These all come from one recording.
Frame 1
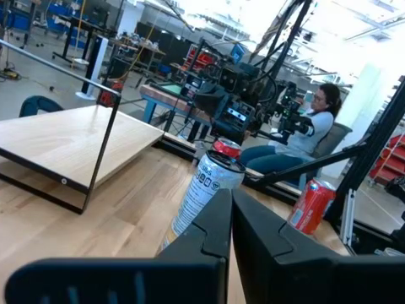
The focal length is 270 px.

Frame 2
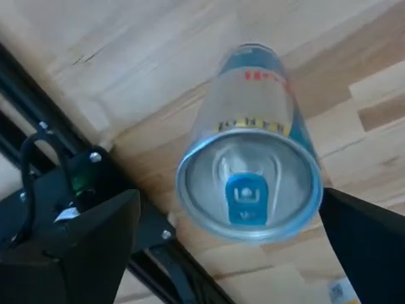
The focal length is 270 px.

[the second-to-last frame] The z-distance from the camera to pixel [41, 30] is 457 cm.
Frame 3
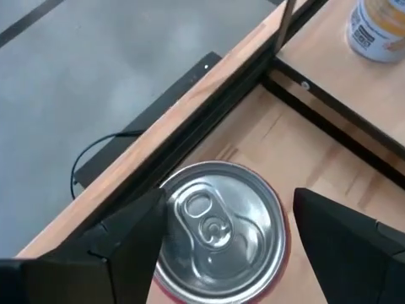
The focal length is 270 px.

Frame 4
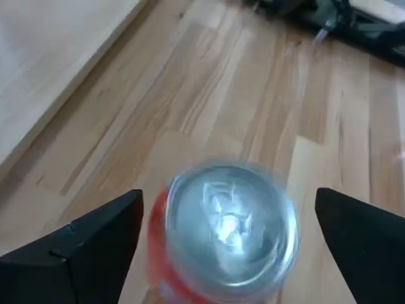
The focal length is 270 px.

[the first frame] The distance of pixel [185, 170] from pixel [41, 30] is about 512 cm.
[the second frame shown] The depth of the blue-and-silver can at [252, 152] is 9 cm.
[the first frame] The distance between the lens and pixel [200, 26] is 405 cm.
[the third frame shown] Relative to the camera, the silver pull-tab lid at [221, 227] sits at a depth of 10 cm.
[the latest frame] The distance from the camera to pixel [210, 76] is 31 cm.
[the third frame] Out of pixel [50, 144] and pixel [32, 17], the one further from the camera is pixel [32, 17].
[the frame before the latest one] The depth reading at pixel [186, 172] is 11 cm.
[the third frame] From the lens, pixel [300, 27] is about 23 cm away.
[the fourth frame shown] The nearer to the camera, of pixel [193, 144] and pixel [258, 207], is pixel [258, 207].
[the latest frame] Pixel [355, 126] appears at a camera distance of 32 cm.
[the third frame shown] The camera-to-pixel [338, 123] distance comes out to 23 cm.
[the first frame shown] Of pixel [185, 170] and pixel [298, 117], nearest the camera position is pixel [185, 170].
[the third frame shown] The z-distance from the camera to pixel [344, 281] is 7 cm.
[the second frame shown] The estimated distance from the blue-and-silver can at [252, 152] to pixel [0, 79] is 23 cm.
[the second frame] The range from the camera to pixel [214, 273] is 34 cm.
